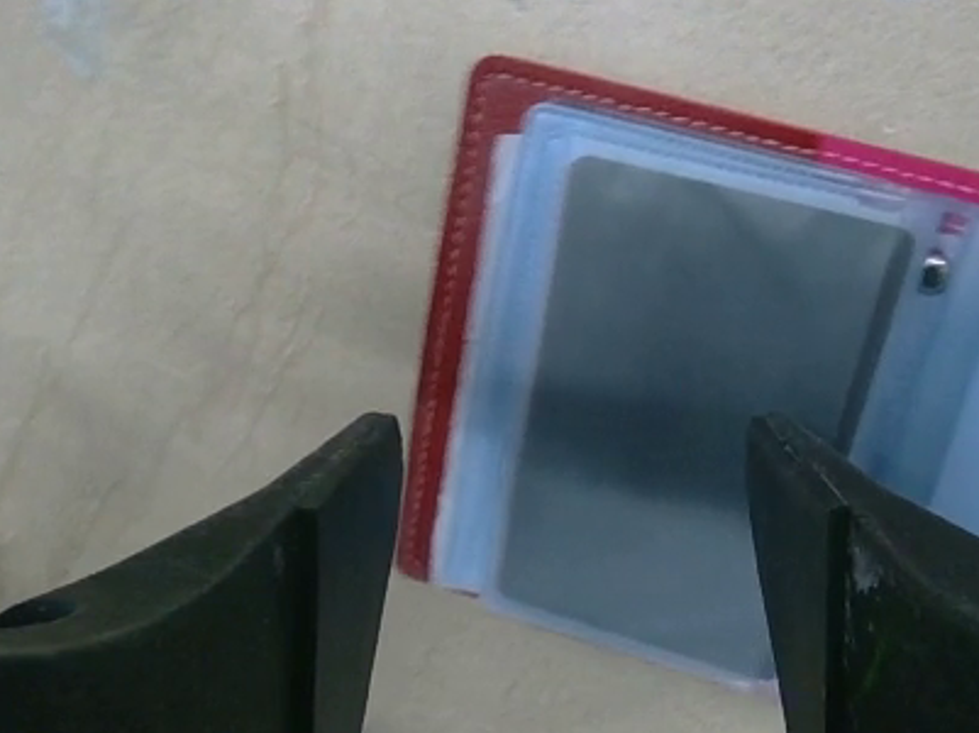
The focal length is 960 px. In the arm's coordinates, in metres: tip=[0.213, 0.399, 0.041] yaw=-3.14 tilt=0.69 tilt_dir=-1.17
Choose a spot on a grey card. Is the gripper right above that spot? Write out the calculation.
Grey card: pixel (706, 306)
Spot straight below the gripper: (602, 402)
Error right in the image ~ 0.017 m
Error up in the image ~ 0.018 m
Image right, in the arm's axes = (cos(yaw), sin(yaw)) = (cos(-3.14), sin(-3.14)) = (-1.000, -0.002)
Image up, in the arm's axes = (-sin(yaw), cos(yaw)) = (0.002, -1.000)
Move = error right * image right + error up * image up = 0.017 * (-1.000, -0.002) + 0.018 * (0.002, -1.000) = (-0.017, -0.018) m
New position = tip + move = (0.213, 0.399) + (-0.017, -0.018) = (0.196, 0.381) m
Length of the move = sqrt((-0.017)**2 + (-0.018)**2) = 0.025 m
Lined up (within 0.02 m)? 0.025 >= 0.02, so no
